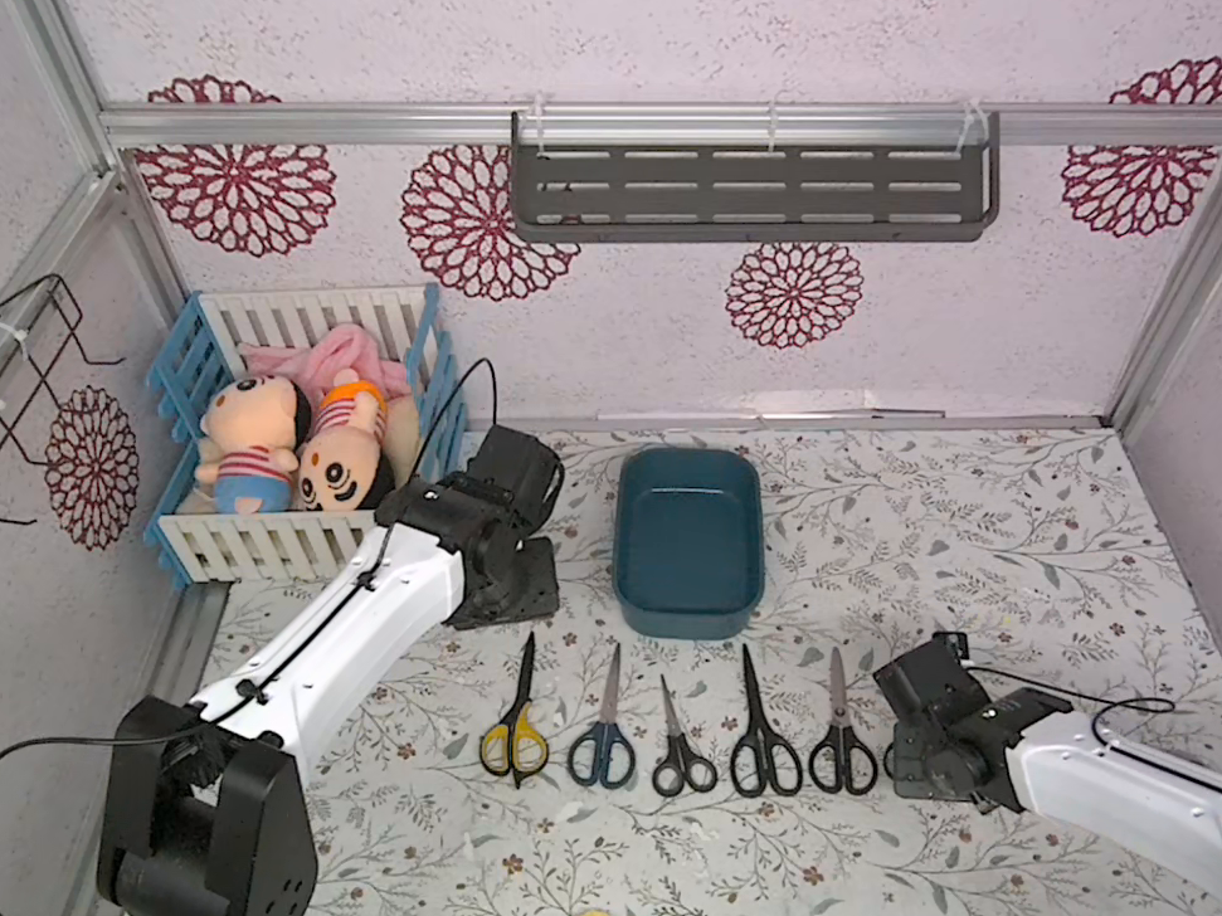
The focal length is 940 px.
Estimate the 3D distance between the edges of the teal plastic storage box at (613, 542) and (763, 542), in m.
0.18
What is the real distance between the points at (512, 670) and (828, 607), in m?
0.36
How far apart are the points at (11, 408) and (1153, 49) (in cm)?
112.1
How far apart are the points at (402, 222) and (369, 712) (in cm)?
54.6
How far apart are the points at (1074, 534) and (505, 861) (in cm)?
76.1
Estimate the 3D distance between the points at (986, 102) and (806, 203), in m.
0.21
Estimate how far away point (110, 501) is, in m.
1.01
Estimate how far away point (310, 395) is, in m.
1.11
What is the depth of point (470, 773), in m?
0.94
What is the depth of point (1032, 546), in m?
1.12
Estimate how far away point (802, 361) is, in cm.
123.8
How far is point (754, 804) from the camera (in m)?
0.91
